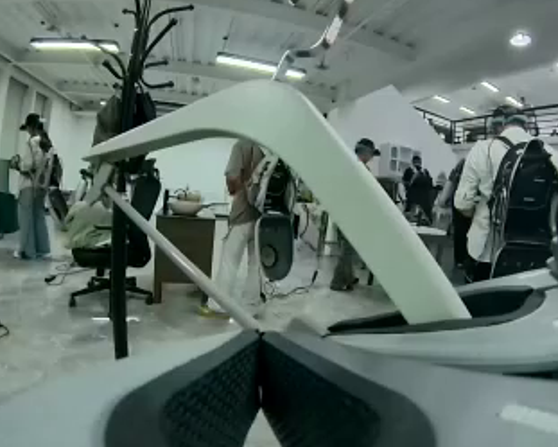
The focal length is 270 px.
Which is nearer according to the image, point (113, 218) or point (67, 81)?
point (113, 218)

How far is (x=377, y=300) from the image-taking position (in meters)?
2.864

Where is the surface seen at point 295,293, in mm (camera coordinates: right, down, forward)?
(174, 740, 2832)

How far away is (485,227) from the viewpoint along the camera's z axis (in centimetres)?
107.7

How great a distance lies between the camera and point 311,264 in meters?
3.887

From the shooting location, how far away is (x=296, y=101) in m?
0.141

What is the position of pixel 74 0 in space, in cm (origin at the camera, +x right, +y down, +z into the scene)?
(-223.6, -245.0, 193.7)

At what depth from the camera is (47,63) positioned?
307.9 cm

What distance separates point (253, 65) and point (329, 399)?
3.740 meters

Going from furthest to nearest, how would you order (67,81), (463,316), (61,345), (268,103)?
(67,81) → (61,345) → (268,103) → (463,316)

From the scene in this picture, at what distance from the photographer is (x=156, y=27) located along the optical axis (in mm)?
2781

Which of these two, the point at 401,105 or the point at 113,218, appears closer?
the point at 113,218

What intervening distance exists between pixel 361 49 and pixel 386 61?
0.473 metres

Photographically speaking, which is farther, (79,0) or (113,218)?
(79,0)

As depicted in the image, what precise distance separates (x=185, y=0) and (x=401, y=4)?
6.921 feet

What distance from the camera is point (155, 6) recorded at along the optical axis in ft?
7.528

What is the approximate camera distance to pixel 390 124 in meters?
4.539

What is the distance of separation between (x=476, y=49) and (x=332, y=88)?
2530 millimetres

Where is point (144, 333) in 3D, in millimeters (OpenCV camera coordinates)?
(-941, 796, 1736)

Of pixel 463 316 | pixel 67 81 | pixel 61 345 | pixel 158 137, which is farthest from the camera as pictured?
pixel 67 81

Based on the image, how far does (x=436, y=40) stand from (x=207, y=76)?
3.381 metres

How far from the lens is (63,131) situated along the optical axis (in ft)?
14.803

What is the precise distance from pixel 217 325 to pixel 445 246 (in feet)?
8.255
